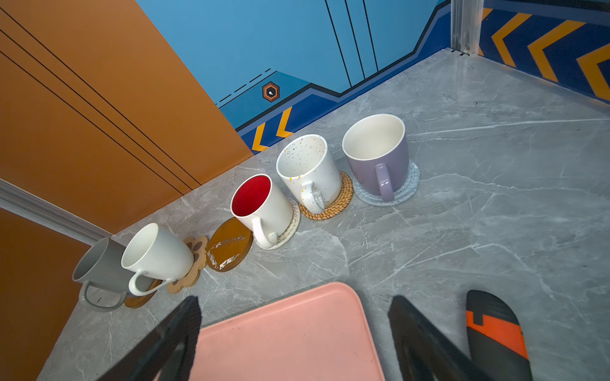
- sideways move needed to align with the red-lined mug at (261, 207), in mm? Just the number. Positive means right.
= -52
- How far do the arm's fingertips sit from the tray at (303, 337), in mm? Just the number.
= 224
- How far is the red-lined mug at (261, 207) beyond where the jaws currently end, along the gripper axis, in mm? Just the number.
= 219
